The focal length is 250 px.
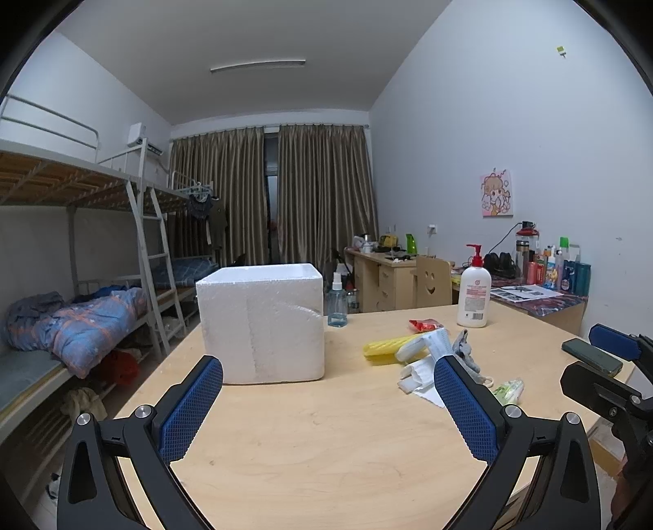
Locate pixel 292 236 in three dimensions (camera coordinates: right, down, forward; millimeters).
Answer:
(-535, -690, 3683)

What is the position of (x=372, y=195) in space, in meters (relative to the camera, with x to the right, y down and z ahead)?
(0.696, -1.375, 3.724)

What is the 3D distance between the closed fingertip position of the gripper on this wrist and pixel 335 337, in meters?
0.408

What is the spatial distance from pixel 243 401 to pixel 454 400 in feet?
0.992

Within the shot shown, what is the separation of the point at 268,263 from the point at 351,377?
358.4cm

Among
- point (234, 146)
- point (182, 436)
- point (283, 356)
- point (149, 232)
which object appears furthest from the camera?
point (234, 146)

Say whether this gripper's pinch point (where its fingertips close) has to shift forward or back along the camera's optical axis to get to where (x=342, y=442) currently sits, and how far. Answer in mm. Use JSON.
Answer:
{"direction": "forward", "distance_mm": 103}

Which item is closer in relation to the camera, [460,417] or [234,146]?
[460,417]

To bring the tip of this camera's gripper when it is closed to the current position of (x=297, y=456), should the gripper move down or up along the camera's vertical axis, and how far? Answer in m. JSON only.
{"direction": "down", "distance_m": 0.144}

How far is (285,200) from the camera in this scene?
359.1cm

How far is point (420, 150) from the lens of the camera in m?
2.201

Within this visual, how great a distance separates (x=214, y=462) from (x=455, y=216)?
2099 millimetres

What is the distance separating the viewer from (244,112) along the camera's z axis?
3.281 m

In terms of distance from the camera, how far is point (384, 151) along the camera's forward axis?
317.6 centimetres

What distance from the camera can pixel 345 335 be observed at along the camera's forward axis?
0.535 metres

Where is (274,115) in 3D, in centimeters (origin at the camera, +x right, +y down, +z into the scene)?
(-87.7, -273.6, 336.3)

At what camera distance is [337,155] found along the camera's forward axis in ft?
11.759

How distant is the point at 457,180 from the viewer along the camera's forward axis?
5.559 feet

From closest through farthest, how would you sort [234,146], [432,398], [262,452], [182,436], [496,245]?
[182,436] → [262,452] → [432,398] → [496,245] → [234,146]

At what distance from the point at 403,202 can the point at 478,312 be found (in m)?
2.535

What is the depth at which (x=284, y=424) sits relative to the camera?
26.4 cm

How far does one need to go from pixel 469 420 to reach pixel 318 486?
0.599 ft

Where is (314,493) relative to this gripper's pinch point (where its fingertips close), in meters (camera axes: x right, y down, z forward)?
(-0.012, 0.153, 0.035)

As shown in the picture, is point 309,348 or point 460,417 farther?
point 309,348

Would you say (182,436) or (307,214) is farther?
(307,214)

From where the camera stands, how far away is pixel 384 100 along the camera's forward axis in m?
2.870

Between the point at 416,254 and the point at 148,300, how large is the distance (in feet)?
8.148
